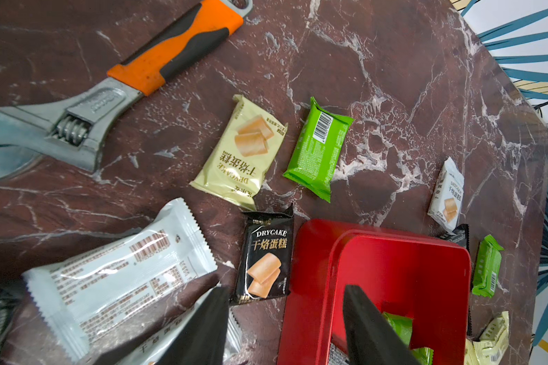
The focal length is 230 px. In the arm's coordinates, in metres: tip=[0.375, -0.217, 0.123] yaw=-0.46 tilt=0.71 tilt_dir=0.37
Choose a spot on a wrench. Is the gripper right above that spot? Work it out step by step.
Wrench: at (95, 99)
Going straight down, the gripper lands at: (218, 235)
Offset right in the image ≈ -0.078 m
Offset up in the image ≈ 0.090 m
Image right, in the arm's axes = (cos(yaw), sin(yaw)) = (cos(-0.46), sin(-0.46)) = (0.896, -0.444)
Image up, in the arm's axes = (-sin(yaw), cos(yaw)) = (0.444, 0.896)
Move = offset right × image right + offset up × image up = -0.078 × (0.896, -0.444) + 0.090 × (0.444, 0.896) = (-0.030, 0.115) m
Target = tip + move = (0.375, -0.217) + (-0.030, 0.115) = (0.345, -0.102) m
Distance to move = √((-0.030)² + 0.115²) = 0.119 m
Lined up (within 0.02 m)? 0.119 ≥ 0.02, so no
